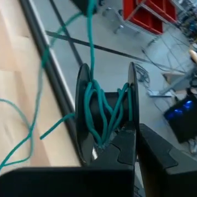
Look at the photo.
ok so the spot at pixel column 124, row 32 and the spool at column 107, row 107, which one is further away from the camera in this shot The spot at pixel column 124, row 32
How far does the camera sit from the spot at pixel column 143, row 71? About 104.6 inches
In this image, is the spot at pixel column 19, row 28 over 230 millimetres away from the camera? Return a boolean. True
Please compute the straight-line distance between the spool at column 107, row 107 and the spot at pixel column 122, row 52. About 102.7 inches
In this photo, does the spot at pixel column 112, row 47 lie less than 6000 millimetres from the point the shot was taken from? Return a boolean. True
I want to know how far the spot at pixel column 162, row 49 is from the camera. About 159.6 inches
